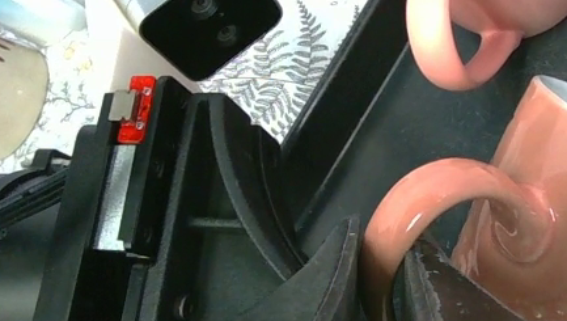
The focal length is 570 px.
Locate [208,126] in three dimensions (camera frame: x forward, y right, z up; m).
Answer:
(0.168, -0.020, 0.010)

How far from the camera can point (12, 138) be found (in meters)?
0.450

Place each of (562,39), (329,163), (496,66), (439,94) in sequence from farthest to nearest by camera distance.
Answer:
(329,163)
(439,94)
(562,39)
(496,66)

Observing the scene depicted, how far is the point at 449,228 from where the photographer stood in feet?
0.749

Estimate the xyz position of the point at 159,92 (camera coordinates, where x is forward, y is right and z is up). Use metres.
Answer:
(0.161, -0.033, 0.018)

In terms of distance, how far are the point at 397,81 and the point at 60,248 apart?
0.547 feet

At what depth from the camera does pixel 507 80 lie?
0.752 feet

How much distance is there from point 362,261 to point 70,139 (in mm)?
344

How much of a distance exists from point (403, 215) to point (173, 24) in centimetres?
10.4

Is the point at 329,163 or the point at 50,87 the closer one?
the point at 329,163

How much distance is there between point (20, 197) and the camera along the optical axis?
170mm

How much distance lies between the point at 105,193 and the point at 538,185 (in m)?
0.109

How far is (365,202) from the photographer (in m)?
0.257

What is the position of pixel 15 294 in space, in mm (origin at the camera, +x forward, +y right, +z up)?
(167, -71, -36)

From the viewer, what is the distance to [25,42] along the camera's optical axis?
47.2cm

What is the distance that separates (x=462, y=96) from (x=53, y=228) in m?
0.165

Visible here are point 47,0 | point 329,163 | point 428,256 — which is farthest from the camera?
point 47,0

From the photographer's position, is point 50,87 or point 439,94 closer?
point 439,94

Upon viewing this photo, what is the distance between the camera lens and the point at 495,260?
0.134 metres

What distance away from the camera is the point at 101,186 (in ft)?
0.511

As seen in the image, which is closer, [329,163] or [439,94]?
[439,94]

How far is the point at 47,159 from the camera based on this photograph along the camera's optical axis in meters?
0.196
